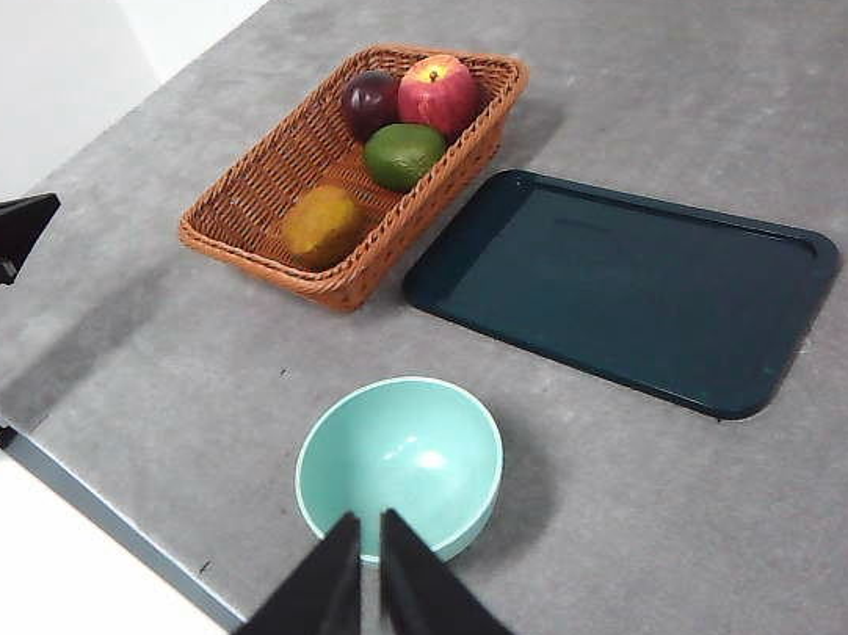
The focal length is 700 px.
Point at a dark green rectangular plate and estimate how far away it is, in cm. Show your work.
Location: (679, 303)
Edges: (456, 215), (802, 338)
Size in pixels = sqrt((802 - 456)**2 + (338 - 215)**2) = 367 px
Real size ~ 27.1 cm
Distance from the camera = focal length * real size / size in pixels = 700 * 27.1 / 367 = 51.7 cm
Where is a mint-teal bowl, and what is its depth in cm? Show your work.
Location: (411, 446)
Edges: (296, 473), (501, 464)
Size in pixels = sqrt((501 - 296)**2 + (473 - 464)**2) = 205 px
Real size ~ 11.8 cm
Distance from the camera = focal length * real size / size in pixels = 700 * 11.8 / 205 = 40.3 cm
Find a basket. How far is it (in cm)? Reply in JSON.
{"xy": [234, 221], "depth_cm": 63.0}
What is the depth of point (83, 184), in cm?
81.0
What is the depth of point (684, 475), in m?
0.407
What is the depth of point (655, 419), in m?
0.434
